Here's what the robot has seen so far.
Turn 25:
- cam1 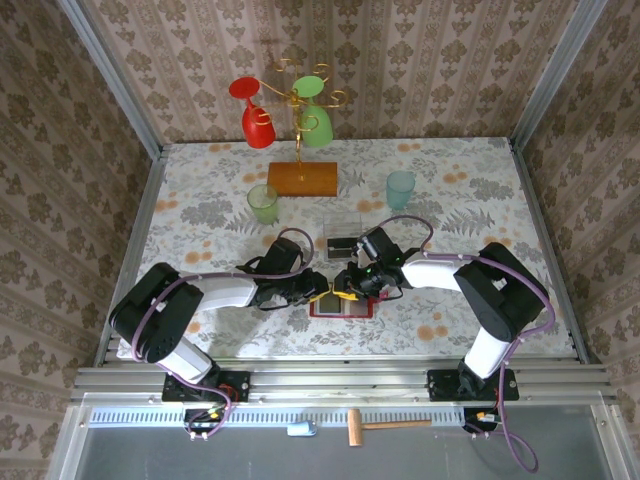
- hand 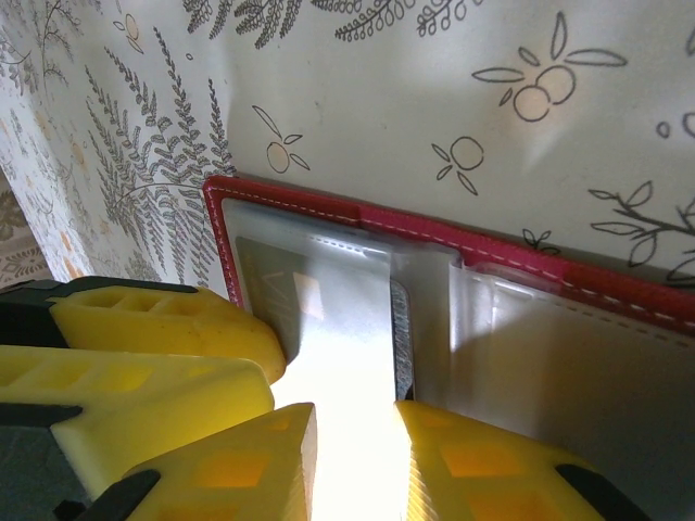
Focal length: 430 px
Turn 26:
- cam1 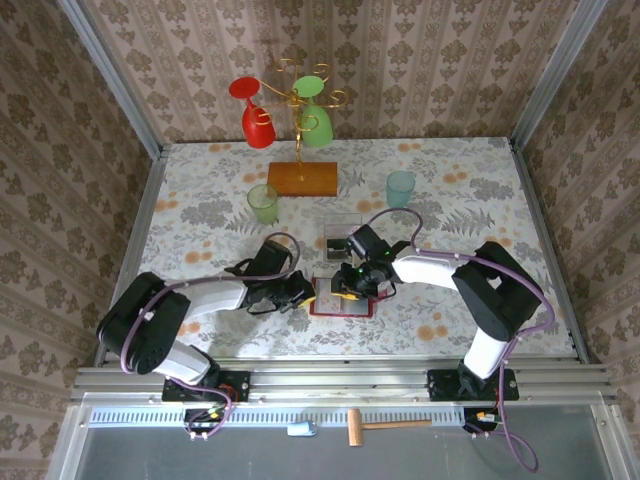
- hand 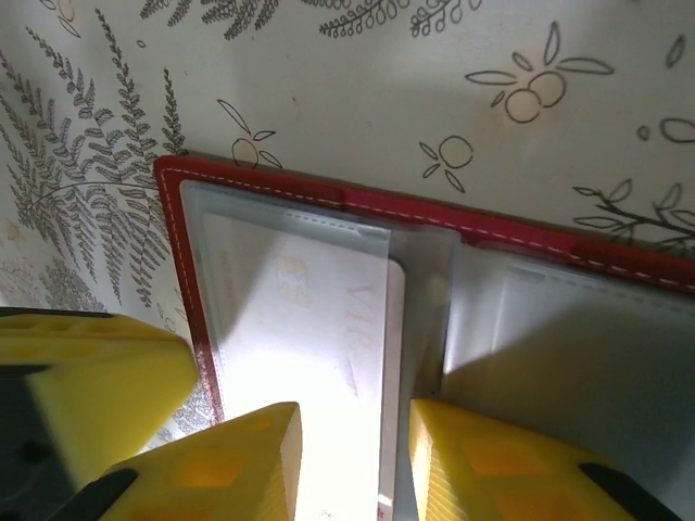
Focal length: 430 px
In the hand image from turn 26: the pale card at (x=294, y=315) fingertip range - 3 centimeters
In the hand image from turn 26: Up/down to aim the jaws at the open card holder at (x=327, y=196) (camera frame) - Up
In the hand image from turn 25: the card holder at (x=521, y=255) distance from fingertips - 5 centimeters
